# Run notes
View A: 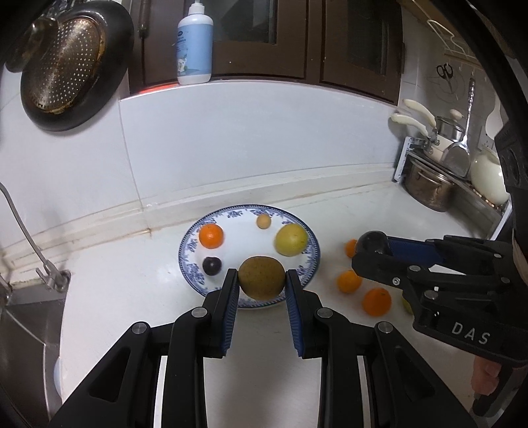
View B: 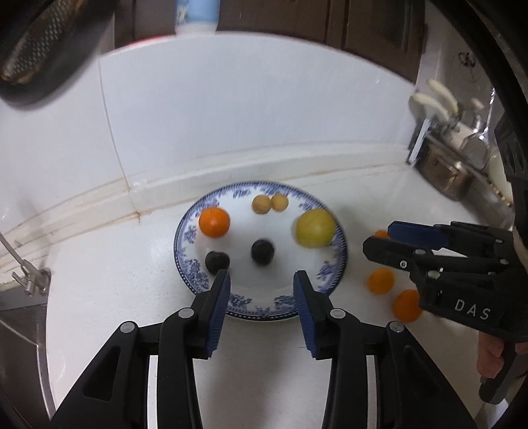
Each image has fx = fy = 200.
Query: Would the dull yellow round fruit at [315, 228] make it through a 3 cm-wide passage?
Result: no
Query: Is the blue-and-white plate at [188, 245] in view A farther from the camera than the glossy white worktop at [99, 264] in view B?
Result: yes
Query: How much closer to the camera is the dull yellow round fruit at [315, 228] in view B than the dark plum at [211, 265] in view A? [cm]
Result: 4.1 cm
